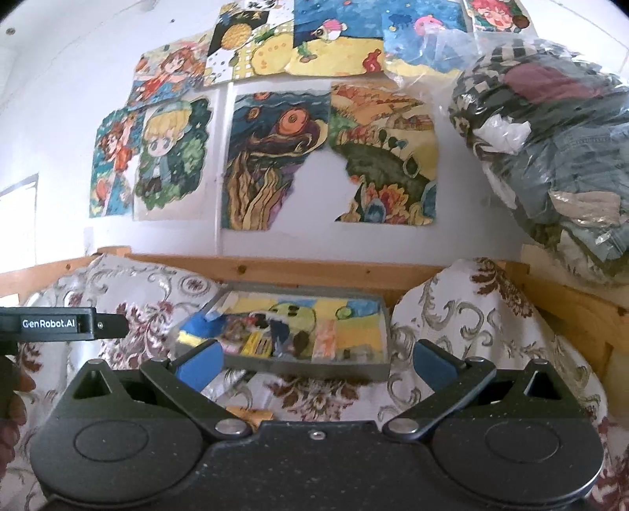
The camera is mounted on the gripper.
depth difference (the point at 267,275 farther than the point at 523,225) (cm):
20.8
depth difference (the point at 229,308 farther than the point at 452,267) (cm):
9.6
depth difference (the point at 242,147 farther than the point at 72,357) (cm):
35.7
